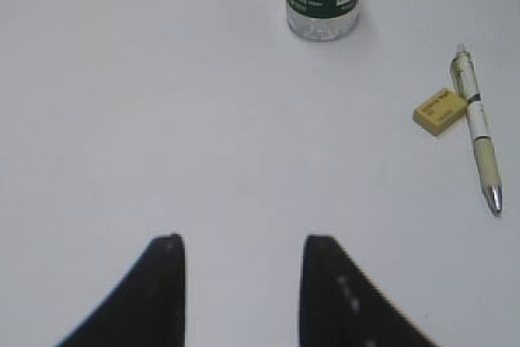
Planning a pinch grasp on the eraser located at (x=446, y=106): how wide is it (mm)? Roughly is fine. Spell it out. Twenty-four millimetres.
How far back from the lens is the eraser located at (x=446, y=106) (mm)? Roughly is fine. Spell it out. Four hundred thirty-eight millimetres.
